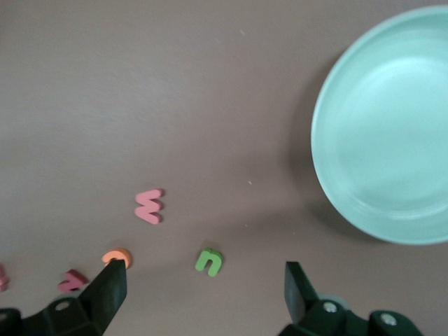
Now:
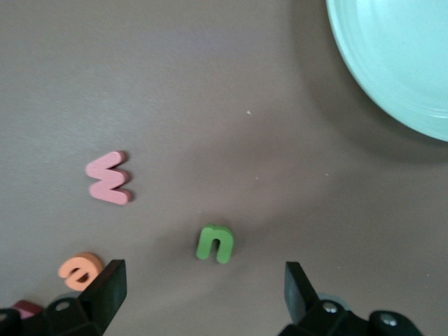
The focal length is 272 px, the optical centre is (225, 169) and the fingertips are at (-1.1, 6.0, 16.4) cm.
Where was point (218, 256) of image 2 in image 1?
[209, 271]
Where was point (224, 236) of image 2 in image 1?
[216, 259]
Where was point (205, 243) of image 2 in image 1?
[202, 261]
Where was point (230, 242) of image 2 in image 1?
[219, 264]
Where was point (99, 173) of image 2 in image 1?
[143, 201]
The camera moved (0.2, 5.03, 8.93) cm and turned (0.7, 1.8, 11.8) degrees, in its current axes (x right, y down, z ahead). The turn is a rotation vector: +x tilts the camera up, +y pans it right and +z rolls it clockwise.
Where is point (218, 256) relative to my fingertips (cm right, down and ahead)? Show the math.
Same point in image 1: (209, 271)
Lens distortion: small
Without the rotation = (209, 271) rotated by (-0.7, -1.8, -11.8) degrees = (222, 277)
Disparity in y = 277 − 256 = 21 px
Pixels from centre = 277 − 169 = 108 px
Depth = (focal length × move down − pixels from centre × move ahead) / disparity = (272 × 5.03 − 108 × 8.93) / 21 = (1368.16 − 964.44) / 21 = 403.72 / 21 = 19.2 cm
Right of the camera = (x − centre x) × depth / focal length = (218 − 225) × 19.2 / 272 = -0.5 cm
Down from the camera = (y − centre y) × depth / focal length = (256 − 169) × 19.2 / 272 = 6.1 cm
Offset = (right, down, depth) − fingertips = (-0.5, 6.1, 19.2) − (-1.1, 6.0, 16.4) = (0.6, 0.1, 2.8) cm
Would closing now pinch that exact spot? no
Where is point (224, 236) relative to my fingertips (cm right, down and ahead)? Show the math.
Same point in image 1: (216, 259)
Lens distortion: small
Without the rotation = (216, 259) rotated by (-0.7, -1.8, -11.8) degrees = (226, 264)
Disparity in y = 264 − 236 = 28 px
Pixels from centre = 264 − 169 = 95 px
Depth = (focal length × move down − pixels from centre × move ahead) / disparity = (272 × 5.03 − 95 × 8.93) / 28 = (1368.16 − 848.35) / 28 = 519.81 / 28 = 18.6 cm
Right of the camera = (x − centre x) × depth / focal length = (224 − 225) × 18.6 / 272 = -0.1 cm
Down from the camera = (y − centre y) × depth / focal length = (236 − 169) × 18.6 / 272 = 4.6 cm
Offset = (right, down, depth) − fingertips = (-0.1, 4.6, 18.6) − (-1.1, 6.0, 16.4) = (1.0, -1.4, 2.2) cm
Would closing now pinch that exact spot? no
